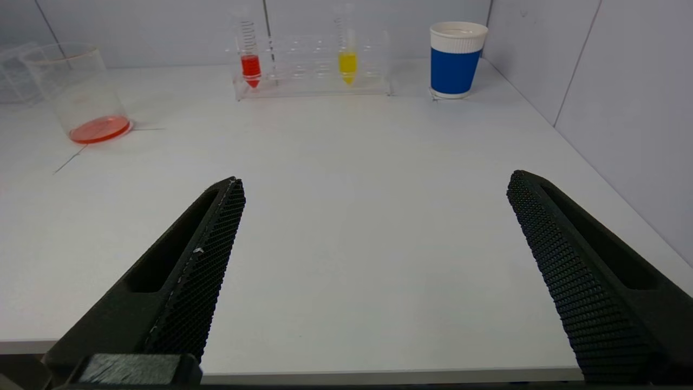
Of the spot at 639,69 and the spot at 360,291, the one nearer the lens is the spot at 360,291.
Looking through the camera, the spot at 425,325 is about 9.2 inches away.
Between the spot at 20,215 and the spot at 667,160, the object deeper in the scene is the spot at 20,215.
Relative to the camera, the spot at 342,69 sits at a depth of 20.5 inches.
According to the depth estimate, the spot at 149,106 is 20.9 inches from the camera.
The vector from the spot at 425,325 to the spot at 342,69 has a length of 15.9 inches.
